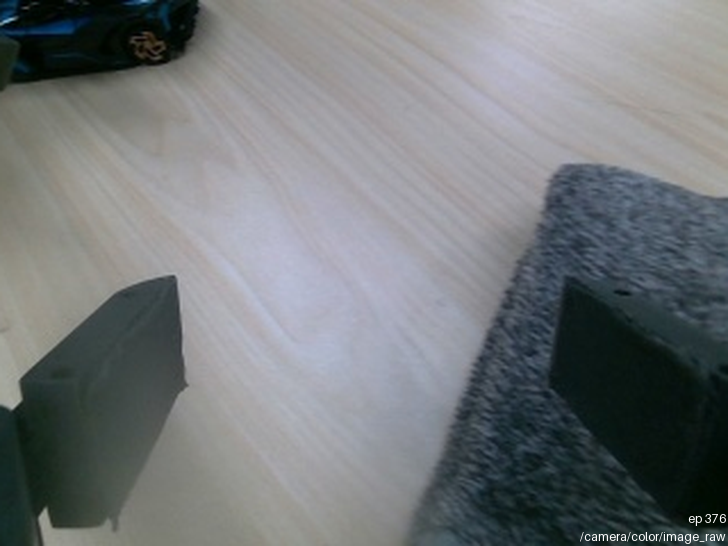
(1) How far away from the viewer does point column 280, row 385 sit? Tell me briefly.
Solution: Around 16.2 centimetres.
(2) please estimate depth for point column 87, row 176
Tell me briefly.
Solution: 21.1 centimetres from the camera.
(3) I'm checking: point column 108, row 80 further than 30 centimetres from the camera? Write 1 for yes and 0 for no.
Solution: 0
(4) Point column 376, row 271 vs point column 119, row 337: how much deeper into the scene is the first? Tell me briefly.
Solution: The gap is 11.1 centimetres.
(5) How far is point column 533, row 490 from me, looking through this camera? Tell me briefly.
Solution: Close to 11.7 centimetres.
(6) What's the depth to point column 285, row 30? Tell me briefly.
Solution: I'd say 25.8 centimetres.
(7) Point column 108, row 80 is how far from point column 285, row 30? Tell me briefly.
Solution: My estimate is 9.6 centimetres.
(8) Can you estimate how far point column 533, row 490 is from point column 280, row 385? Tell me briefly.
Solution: Around 8.1 centimetres.
